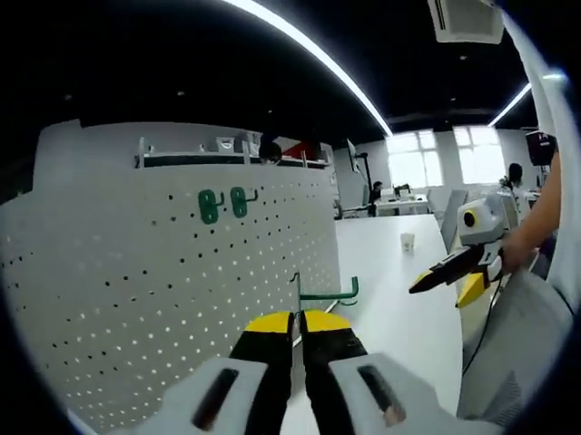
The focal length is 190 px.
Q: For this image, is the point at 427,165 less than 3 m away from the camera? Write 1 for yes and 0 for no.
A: 0
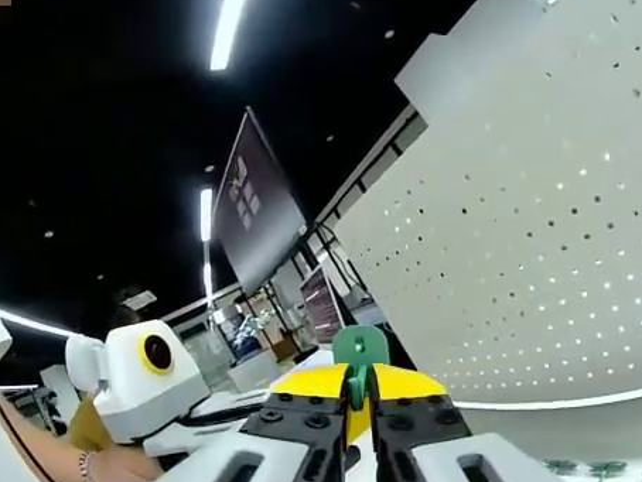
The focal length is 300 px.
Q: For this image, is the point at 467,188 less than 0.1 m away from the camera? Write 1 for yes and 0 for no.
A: 0
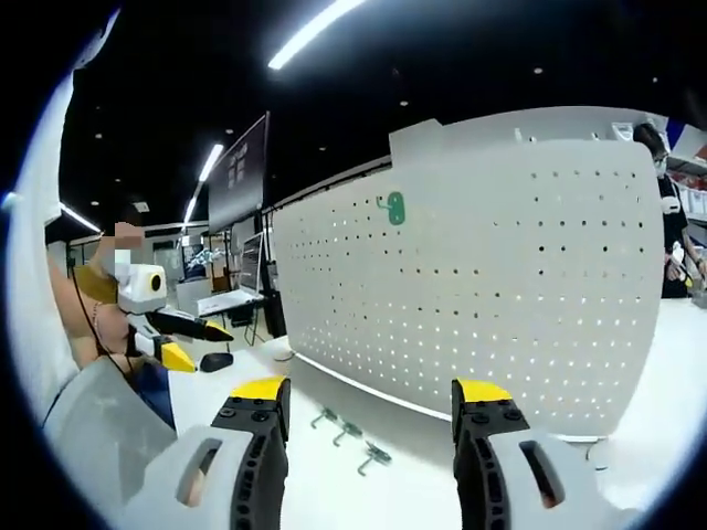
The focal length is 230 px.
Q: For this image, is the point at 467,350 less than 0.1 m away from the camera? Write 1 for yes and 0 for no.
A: 0
